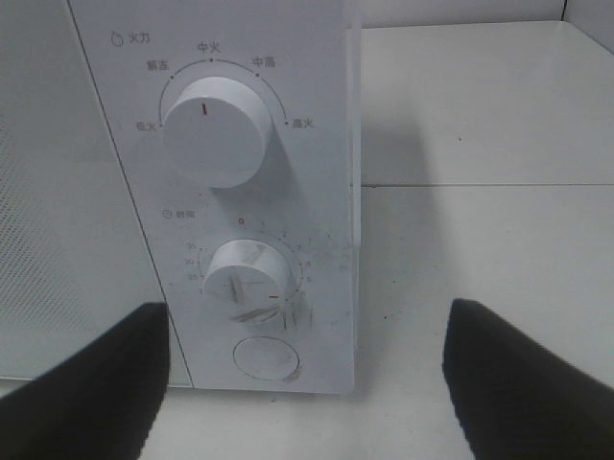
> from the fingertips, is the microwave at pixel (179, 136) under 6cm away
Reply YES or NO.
NO
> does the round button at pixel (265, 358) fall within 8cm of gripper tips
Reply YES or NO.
NO
